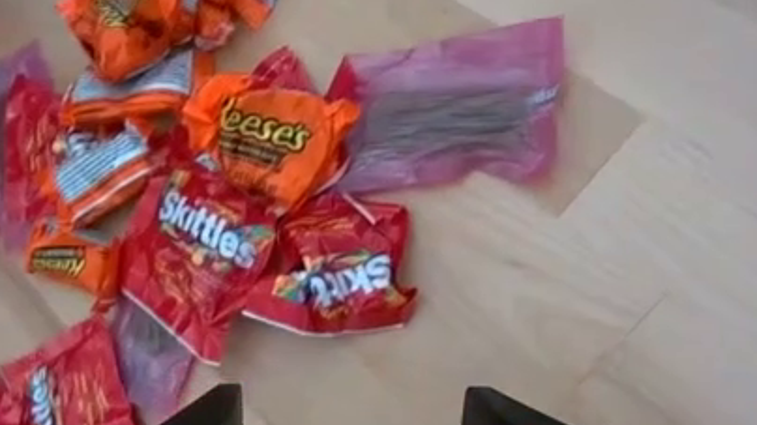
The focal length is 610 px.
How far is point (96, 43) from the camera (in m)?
0.291
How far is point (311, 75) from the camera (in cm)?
27.7
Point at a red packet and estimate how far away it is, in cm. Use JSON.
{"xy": [64, 381], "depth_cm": 29.7}
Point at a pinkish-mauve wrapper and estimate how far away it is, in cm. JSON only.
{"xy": [503, 60], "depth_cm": 23.8}
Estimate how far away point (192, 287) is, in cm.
26.5
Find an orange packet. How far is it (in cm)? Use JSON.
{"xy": [272, 130], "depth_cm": 24.7}
